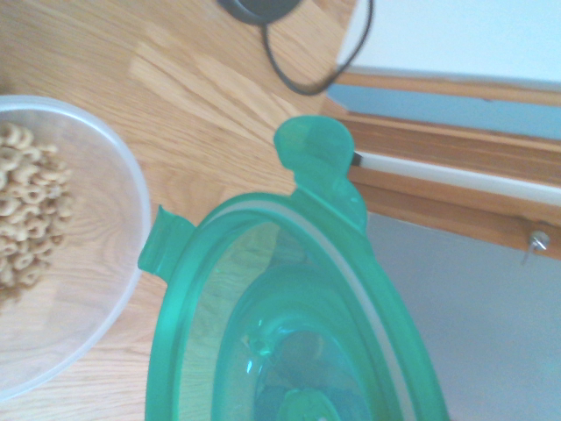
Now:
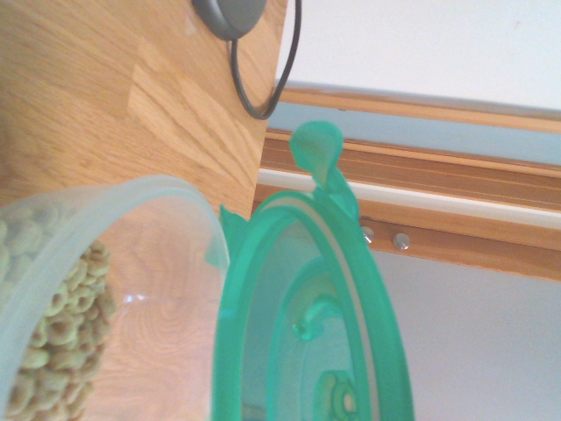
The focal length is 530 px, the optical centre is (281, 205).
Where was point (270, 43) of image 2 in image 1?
[328, 28]
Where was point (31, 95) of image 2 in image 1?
[31, 57]
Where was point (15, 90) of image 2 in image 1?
[17, 53]
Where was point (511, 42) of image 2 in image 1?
out of view
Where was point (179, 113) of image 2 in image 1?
[192, 82]
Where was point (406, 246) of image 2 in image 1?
out of view
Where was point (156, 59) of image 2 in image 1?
[163, 38]
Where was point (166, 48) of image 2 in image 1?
[176, 30]
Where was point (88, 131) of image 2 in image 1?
[86, 86]
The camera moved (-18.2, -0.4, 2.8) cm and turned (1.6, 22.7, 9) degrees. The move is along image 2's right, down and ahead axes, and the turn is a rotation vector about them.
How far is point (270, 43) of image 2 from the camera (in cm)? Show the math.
Match in image 1: (328, 28)
Lens distortion: small
With the camera's turn undone = (328, 28) rotated by (-1.6, -22.7, -9) degrees = (85, 47)
Shift in x = 85 − 270 = -185 px
Pixels from centre = 85 − 281 = -196 px
Depth = (focal length × move right − pixels from centre × move ahead) ÷ shift = (530 × (-18.2) − (-196) × 2.8) ÷ (-185) = (-9646 − (-548.8)) ÷ (-185) = -9097.2 ÷ (-185) = 49.2 cm
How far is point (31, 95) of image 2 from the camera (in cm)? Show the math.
Match in image 1: (31, 57)
Lens distortion: small
With the camera's turn undone = (31, 57) rotated by (-1.6, -22.7, -9) degrees = (-333, 98)
Shift in x = -333 − 31 = -364 px
Pixels from centre = -333 − 281 = -614 px
Depth = (focal length × move right − pixels from centre × move ahead) ÷ shift = (530 × (-18.2) − (-614) × 2.8) ÷ (-364) = (-9646 − (-1719.2)) ÷ (-364) = -7926.8 ÷ (-364) = 21.8 cm
